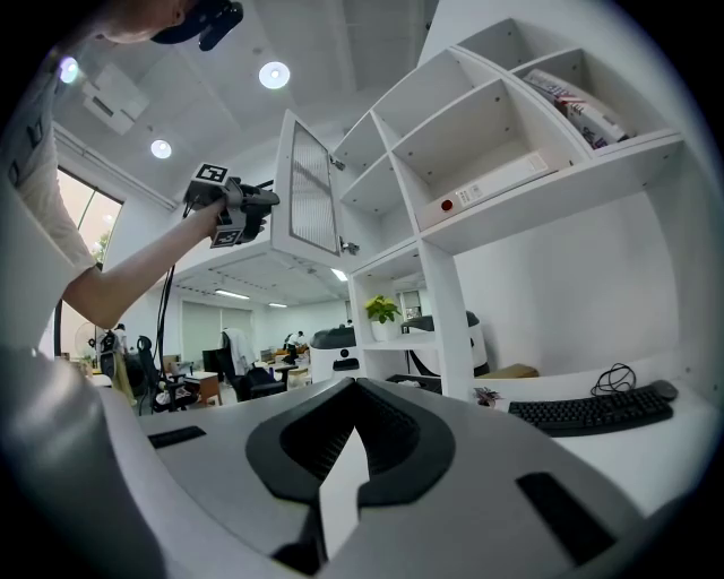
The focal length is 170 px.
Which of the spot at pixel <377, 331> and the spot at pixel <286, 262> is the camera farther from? The spot at pixel <286, 262>
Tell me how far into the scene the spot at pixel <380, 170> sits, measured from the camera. 20.1 in
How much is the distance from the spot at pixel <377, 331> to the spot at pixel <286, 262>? 122.1 in
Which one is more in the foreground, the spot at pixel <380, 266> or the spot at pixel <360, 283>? The spot at pixel <380, 266>
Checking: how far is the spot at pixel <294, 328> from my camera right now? 234.0 in
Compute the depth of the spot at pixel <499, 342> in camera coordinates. 38.5 in
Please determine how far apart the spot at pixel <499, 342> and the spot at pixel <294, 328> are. 236.9 in
